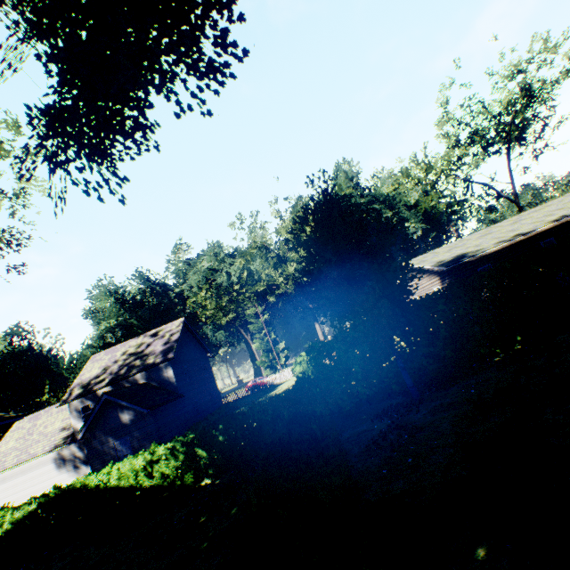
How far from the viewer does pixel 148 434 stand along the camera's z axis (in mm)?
20391

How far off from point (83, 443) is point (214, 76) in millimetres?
31024

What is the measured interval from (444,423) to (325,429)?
151 inches

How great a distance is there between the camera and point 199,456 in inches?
427

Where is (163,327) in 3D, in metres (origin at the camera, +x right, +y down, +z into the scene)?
(-13.69, 4.76, 32.09)

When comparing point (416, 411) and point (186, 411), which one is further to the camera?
point (186, 411)

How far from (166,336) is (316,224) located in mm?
24559

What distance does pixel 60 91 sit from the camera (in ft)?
28.2

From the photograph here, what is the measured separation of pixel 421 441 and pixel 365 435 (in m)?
2.21

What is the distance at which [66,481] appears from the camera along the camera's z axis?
25.0 metres

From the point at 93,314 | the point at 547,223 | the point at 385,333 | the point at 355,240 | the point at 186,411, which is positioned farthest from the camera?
the point at 93,314

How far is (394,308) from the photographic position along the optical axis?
9680 mm

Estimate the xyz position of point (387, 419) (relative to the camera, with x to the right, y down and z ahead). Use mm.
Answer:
(3392, 4450, 9398)

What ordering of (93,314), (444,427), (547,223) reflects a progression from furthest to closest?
(93,314), (547,223), (444,427)

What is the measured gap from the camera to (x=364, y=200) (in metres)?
60.2

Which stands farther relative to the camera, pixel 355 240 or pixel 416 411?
pixel 355 240

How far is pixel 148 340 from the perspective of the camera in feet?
101

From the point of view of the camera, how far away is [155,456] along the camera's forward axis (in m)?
11.2

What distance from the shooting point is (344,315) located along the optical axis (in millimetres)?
11727

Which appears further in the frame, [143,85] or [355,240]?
[355,240]

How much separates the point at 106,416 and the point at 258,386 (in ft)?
70.5

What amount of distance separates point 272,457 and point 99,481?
36.9ft

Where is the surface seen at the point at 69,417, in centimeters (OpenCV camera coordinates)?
(-2174, 1331, 2869)
